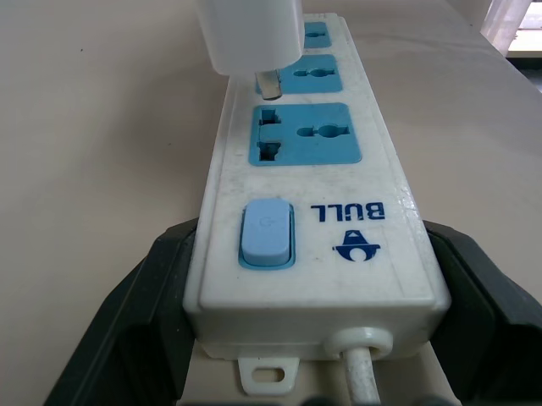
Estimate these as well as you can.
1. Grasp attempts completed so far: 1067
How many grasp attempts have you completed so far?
1067 grasp attempts
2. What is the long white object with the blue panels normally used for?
Powering several electrical devices
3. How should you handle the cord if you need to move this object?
Leave enough slack in the cord and hold the object by its body instead of pulling on the cord.
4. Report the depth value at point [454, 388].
That's 71 millimeters.
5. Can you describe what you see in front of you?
A white BULL power strip with blue sockets and a blue button lies on a pale surface between two black gripper fingers, with a white object above one of its sockets.
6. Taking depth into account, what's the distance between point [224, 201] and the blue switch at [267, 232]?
17 millimeters
